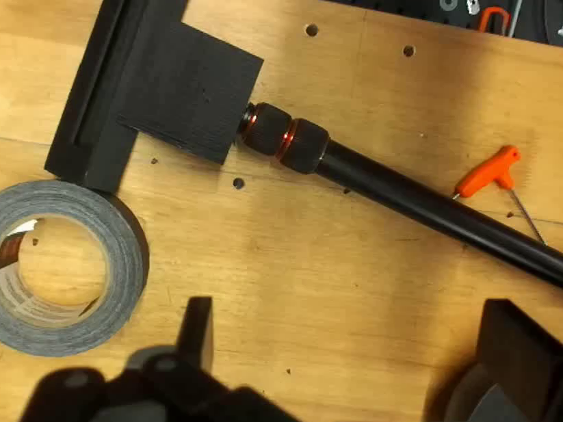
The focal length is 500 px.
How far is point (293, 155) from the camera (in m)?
0.36
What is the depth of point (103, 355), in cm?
41.6
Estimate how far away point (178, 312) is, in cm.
41.7
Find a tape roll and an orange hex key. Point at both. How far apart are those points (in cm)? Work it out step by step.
Tape roll: at (47, 329), depth ≈ 35.9 cm
Orange hex key: at (494, 172), depth ≈ 41.3 cm
Offset in the image plane ≈ 36.5 cm
Depth offset = 41.3 - 35.9 = 5.4 cm
Straight-line distance = sqrt(offset in the image plane^2 + depth offset^2) = sqrt(36.5^2 + 5.4^2) = 36.9 cm
